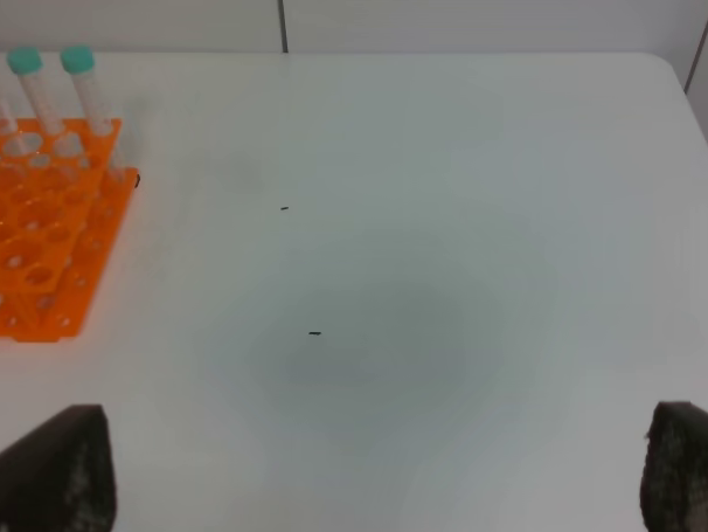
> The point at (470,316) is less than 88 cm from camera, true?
Yes.
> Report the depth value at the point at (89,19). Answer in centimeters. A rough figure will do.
I'd estimate 70 cm.
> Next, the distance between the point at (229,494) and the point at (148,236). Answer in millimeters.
Around 221 mm, point to point.
